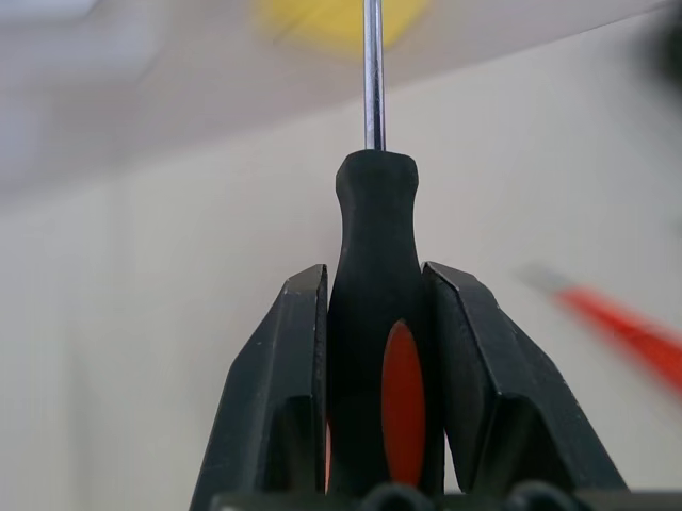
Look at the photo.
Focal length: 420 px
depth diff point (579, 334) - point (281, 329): 9 cm.
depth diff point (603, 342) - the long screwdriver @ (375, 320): 8 cm.
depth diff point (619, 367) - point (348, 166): 5 cm.
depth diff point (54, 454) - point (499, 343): 8 cm.
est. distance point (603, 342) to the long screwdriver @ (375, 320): 12 cm.
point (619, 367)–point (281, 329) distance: 14 cm.
